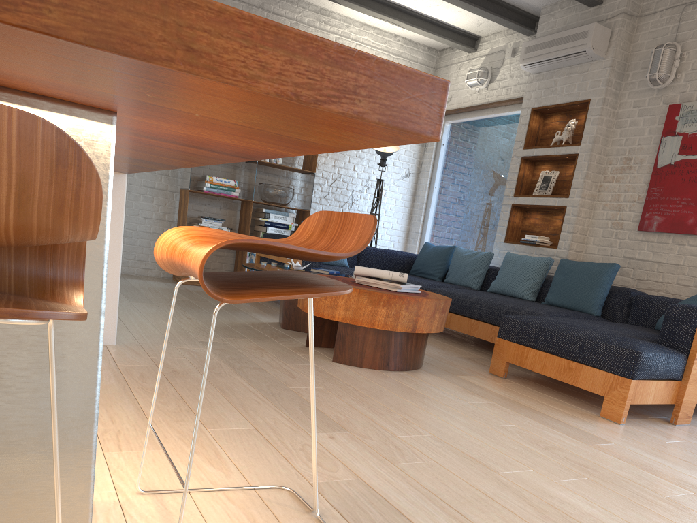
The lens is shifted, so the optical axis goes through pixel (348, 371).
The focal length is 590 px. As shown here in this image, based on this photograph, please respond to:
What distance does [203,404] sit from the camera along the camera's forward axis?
7.56ft

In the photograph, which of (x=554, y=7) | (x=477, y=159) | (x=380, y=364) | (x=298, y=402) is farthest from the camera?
(x=477, y=159)

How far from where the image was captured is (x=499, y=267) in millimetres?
5634

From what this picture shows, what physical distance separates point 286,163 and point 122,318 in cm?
353

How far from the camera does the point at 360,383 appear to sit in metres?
3.03

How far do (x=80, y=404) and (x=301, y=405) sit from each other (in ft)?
4.94

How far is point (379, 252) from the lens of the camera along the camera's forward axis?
6300mm

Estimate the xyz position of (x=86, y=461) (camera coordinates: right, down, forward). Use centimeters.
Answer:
(-46, 16, 105)

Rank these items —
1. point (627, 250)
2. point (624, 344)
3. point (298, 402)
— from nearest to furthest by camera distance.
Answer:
1. point (298, 402)
2. point (624, 344)
3. point (627, 250)

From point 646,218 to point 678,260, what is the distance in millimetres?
441

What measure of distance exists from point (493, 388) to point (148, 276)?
4.19m

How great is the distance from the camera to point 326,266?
5.50 meters

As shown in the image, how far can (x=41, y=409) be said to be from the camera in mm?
990

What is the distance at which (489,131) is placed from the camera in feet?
21.2

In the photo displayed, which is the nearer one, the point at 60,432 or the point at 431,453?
the point at 60,432

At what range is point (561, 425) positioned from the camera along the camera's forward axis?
2820 millimetres

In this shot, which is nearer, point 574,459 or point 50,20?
point 50,20

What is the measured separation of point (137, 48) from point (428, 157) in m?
7.17

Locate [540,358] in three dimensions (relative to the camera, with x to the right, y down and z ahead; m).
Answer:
(1.13, -0.08, 3.48)

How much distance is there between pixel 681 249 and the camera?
4.48 metres

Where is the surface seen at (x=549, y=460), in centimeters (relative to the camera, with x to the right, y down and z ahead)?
(77, 34, 228)

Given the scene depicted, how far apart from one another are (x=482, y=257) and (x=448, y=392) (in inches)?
111
